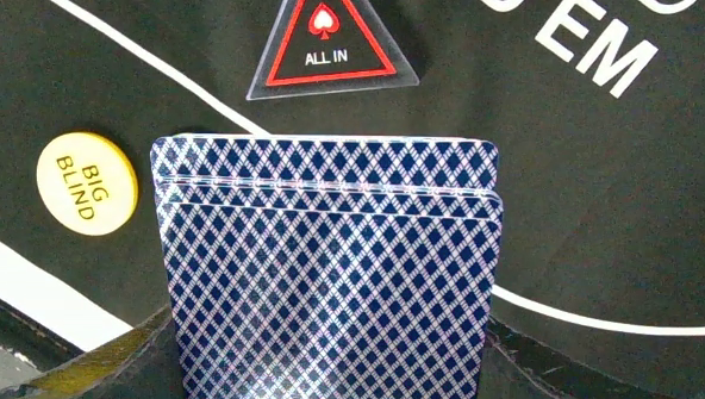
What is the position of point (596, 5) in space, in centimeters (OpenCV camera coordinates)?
(9.2, -7.3, 20.4)

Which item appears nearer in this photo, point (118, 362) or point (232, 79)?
point (118, 362)

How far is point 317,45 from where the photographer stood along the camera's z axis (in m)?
0.209

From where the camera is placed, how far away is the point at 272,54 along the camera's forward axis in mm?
215

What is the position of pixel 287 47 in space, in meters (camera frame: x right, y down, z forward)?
(-0.027, -0.061, 0.211)

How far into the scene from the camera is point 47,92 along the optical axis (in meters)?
0.236

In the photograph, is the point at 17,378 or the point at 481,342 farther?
the point at 17,378

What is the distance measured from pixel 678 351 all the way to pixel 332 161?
8.87 inches

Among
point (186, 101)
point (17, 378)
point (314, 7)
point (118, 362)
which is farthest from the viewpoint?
point (17, 378)

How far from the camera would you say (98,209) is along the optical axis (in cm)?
24.4

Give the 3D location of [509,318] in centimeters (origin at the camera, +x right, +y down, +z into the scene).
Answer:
(7.4, 5.7, 24.3)

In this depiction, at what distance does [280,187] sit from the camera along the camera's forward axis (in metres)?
0.094

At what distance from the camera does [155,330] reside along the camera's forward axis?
10.3 centimetres

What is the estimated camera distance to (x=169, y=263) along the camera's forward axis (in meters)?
0.099

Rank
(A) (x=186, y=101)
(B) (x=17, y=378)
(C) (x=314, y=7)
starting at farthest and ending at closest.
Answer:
(B) (x=17, y=378), (A) (x=186, y=101), (C) (x=314, y=7)

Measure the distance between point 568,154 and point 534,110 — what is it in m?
0.024

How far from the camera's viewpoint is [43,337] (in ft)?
0.919

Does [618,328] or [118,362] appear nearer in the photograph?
[118,362]

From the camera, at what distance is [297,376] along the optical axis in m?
0.104

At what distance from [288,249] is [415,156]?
0.029m

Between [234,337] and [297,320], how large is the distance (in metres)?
0.014

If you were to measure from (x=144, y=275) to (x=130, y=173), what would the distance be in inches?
2.17

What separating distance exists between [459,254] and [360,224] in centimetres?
1.9
